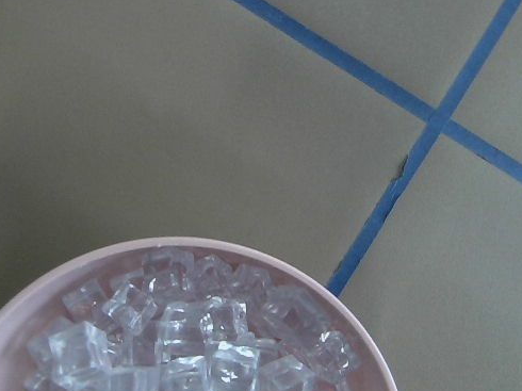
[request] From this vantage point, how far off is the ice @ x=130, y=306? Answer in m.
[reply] 0.247 m.
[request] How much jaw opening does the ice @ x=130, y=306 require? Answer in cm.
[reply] 2.2 cm.
